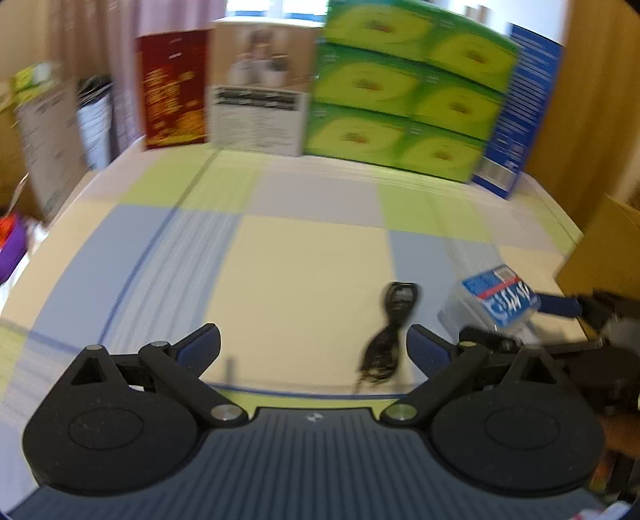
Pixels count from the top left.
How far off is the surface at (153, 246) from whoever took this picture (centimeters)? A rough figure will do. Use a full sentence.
From where the picture was taken, the surface at (153, 246) is about 23 cm away.
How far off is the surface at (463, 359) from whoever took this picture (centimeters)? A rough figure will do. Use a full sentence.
From where the picture was taken, the surface at (463, 359) is about 8 cm away.
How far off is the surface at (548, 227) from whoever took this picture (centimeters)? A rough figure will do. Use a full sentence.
From where the picture was taken, the surface at (548, 227) is about 38 cm away.
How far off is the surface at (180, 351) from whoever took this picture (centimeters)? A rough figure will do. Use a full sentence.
From where the picture was taken, the surface at (180, 351) is about 10 cm away.
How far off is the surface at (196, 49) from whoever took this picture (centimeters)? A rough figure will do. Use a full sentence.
From where the picture was taken, the surface at (196, 49) is about 28 cm away.
